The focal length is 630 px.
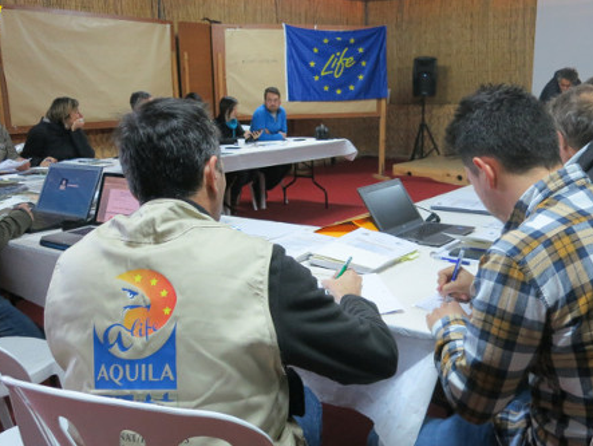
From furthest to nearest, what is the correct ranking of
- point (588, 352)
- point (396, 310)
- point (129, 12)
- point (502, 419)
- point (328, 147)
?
point (129, 12) > point (328, 147) > point (396, 310) > point (502, 419) > point (588, 352)

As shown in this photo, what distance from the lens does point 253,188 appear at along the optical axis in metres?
6.22

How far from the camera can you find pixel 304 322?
98 cm

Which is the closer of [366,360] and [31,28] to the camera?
[366,360]

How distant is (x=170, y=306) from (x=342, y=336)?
29 cm

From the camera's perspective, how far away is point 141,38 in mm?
6970

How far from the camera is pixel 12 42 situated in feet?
19.3

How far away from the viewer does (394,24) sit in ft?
33.2

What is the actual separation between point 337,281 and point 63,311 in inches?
25.6

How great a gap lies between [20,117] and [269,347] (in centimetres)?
579

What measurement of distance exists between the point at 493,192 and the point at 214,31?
686 centimetres

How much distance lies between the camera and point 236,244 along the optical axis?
0.97 meters

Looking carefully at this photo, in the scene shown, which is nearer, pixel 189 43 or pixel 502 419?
pixel 502 419

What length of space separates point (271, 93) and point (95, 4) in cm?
204

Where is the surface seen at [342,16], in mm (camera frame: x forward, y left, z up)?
(10126, -723, 3232)

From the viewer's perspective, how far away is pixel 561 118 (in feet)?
6.68

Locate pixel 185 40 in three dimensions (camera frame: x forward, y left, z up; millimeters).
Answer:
(7403, 1267, 2075)

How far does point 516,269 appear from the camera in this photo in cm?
97

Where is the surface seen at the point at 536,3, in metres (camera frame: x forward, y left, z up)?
(8.68, -3.26, 2.98)

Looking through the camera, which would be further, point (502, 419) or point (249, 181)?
point (249, 181)

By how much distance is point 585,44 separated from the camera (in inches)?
326

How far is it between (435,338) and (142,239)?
0.60 meters

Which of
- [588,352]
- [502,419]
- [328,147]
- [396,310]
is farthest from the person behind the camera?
[328,147]
